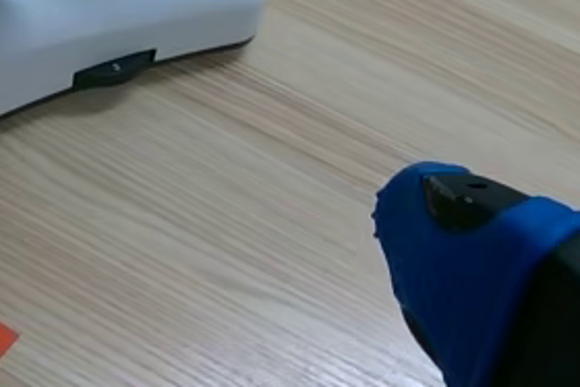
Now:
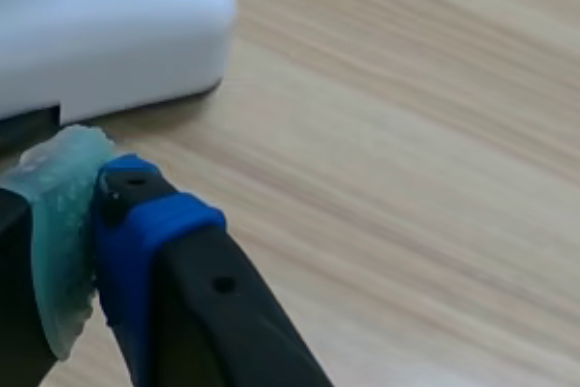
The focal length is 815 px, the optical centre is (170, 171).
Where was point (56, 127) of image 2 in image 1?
[151, 63]
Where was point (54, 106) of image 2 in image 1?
[152, 50]
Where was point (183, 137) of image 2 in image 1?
[228, 71]
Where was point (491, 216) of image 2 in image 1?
[429, 129]
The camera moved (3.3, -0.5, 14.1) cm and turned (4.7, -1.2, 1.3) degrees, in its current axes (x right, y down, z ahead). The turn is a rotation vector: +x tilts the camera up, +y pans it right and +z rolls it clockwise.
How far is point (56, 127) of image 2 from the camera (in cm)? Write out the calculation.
In image 1: (151, 63)
Lens distortion: small
Corrected for the turn = (151, 63) rotated by (-4.7, 1.2, -1.3) degrees = (166, 131)
Shift in x = 166 - 56 = 110 px
Pixels from centre = 166 - 170 = -4 px
Depth = (focal length * move right - pixels from centre * move ahead) / shift = (815 * 3.3 - (-4) * 14.1) / 110 = (2689.5 - (-56.4)) / 110 = 2745.9 / 110 = 25.0 cm
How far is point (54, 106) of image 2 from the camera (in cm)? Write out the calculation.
In image 1: (152, 50)
Lens distortion: small
Corrected for the turn = (152, 50) rotated by (-4.7, 1.2, -1.3) degrees = (167, 118)
Shift in x = 167 - 54 = 113 px
Pixels from centre = 167 - 170 = -3 px
Depth = (focal length * move right - pixels from centre * move ahead) / shift = (815 * 3.3 - (-3) * 14.1) / 113 = (2689.5 - (-42.3)) / 113 = 2731.8 / 113 = 24.2 cm
